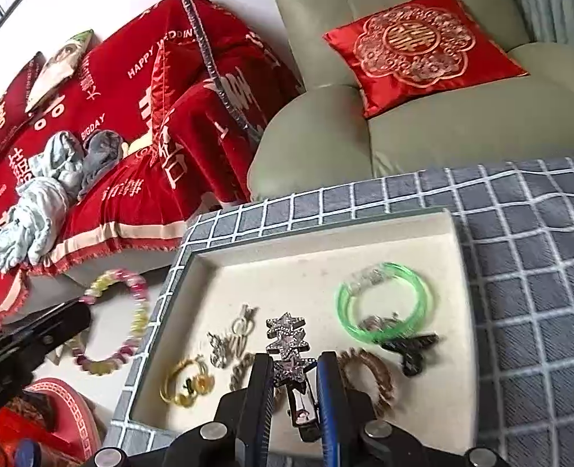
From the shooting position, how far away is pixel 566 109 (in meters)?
0.477

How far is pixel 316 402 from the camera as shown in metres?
0.117

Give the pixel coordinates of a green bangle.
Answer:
(383, 299)

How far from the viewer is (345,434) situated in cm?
7.3

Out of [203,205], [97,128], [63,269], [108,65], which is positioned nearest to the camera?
[203,205]

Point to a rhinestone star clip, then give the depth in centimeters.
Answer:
[288,344], 13.6 centimeters

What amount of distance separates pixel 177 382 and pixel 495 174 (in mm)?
404

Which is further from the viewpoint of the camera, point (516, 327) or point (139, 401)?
point (139, 401)

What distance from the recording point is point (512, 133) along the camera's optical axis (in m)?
0.506

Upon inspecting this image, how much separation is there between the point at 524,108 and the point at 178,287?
26.73 inches

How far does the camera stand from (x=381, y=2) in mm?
868

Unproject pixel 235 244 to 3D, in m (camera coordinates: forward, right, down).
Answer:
(0.381, -0.057, 0.012)

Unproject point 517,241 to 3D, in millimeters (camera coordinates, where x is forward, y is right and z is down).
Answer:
(268, 211, 1)

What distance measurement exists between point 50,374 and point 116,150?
1152 millimetres

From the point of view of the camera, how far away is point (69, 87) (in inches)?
53.54

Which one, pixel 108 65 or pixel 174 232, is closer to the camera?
pixel 174 232

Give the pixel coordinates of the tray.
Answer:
(319,245)

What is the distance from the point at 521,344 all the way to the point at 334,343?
0.505ft

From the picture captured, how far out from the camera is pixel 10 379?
0.115 m

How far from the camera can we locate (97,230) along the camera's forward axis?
1.077 meters
